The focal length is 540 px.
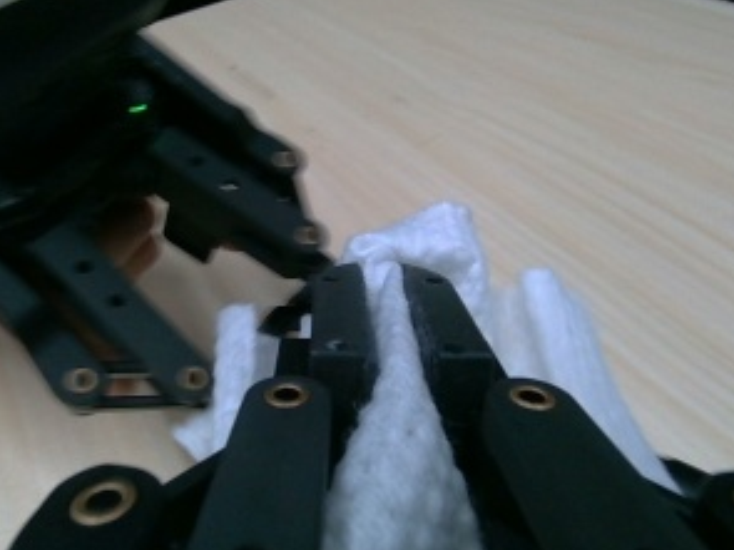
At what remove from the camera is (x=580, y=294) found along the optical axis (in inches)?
8.43

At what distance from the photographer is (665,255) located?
0.749 feet

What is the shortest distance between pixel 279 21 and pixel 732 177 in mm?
313

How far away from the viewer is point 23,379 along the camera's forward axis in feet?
0.62

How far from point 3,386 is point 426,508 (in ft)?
0.61

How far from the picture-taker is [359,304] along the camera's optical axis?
0.289 feet

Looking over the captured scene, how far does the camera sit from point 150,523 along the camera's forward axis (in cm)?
5.2

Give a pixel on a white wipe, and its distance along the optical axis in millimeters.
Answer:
(406, 469), 69 millimeters

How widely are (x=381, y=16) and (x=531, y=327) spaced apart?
366 mm

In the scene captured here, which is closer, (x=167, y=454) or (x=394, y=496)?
(x=394, y=496)

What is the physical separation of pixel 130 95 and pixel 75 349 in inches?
2.34

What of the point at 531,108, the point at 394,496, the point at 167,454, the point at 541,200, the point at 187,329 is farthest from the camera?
the point at 531,108

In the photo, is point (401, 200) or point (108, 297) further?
point (401, 200)

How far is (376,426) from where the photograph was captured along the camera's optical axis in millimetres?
74

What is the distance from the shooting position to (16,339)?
0.345 feet

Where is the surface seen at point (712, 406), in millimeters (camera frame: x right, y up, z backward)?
(110, -42, -182)

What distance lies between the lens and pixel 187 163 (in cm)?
13.0

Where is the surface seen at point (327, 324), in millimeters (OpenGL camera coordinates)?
(-6, -8, -82)
